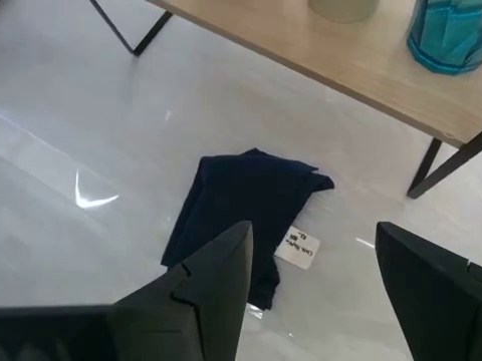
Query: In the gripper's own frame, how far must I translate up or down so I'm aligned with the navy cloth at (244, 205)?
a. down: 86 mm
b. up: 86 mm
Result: a.
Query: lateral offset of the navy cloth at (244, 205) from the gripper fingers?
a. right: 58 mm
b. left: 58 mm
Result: b.
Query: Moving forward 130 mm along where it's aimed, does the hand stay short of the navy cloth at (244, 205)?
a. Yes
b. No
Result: a.
